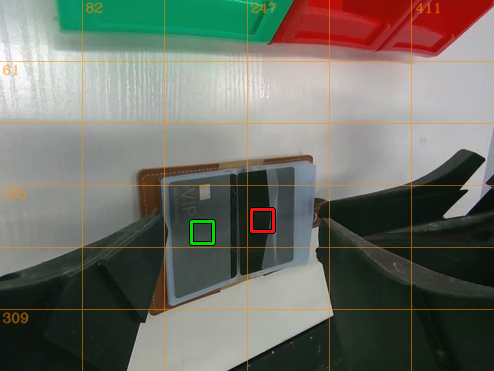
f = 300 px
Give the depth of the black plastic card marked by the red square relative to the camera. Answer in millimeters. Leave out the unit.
250
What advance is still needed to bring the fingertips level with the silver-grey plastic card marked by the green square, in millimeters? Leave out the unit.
32
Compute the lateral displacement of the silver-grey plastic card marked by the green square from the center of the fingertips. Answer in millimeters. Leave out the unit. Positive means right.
-31
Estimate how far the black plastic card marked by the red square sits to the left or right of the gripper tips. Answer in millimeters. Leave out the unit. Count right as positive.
14
